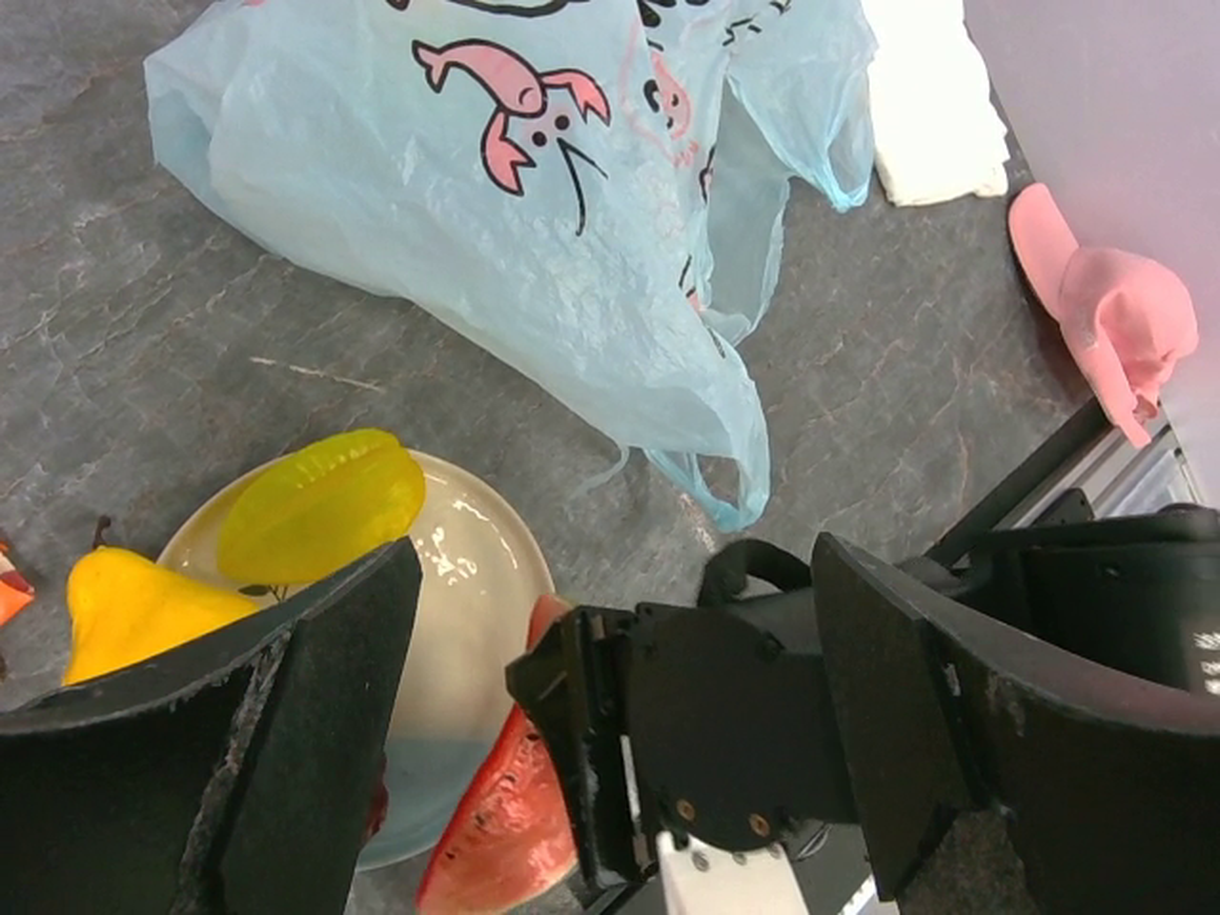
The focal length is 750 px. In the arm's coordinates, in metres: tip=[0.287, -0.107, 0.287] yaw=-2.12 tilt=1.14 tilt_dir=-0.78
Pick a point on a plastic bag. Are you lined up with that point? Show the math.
Plastic bag: at (498, 162)
Going straight down, the gripper lands at: (383, 593)
Offset right in the image ≈ 0.006 m
Offset up in the image ≈ 0.159 m
Image right, in the arm's axes = (cos(yaw), sin(yaw)) = (cos(-2.12), sin(-2.12)) = (-0.522, -0.853)
Image up, in the arm's axes = (-sin(yaw), cos(yaw)) = (0.853, -0.522)
Move = offset right × image right + offset up × image up = 0.006 × (-0.522, -0.853) + 0.159 × (0.853, -0.522) = (0.132, -0.088) m
New position = tip + move = (0.287, -0.107) + (0.132, -0.088) = (0.419, -0.195) m
Length of the move = √(0.132² + (-0.088)²) = 0.159 m
Lined up (within 0.02 m)? 0.159 ≥ 0.02, so no
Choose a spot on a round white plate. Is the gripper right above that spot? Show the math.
Round white plate: at (481, 557)
Going straight down, the gripper lands at: (383, 593)
Offset right in the image ≈ 0.051 m
Offset up in the image ≈ 0.021 m
Image right, in the arm's axes = (cos(yaw), sin(yaw)) = (cos(-2.12), sin(-2.12)) = (-0.522, -0.853)
Image up, in the arm's axes = (-sin(yaw), cos(yaw)) = (0.853, -0.522)
Move = offset right × image right + offset up × image up = 0.051 × (-0.522, -0.853) + 0.021 × (0.853, -0.522) = (-0.009, -0.054) m
New position = tip + move = (0.287, -0.107) + (-0.009, -0.054) = (0.278, -0.161) m
Length of the move = √((-0.009)² + (-0.054)²) = 0.055 m
Lined up (within 0.02 m)? 0.055 ≥ 0.02, so no
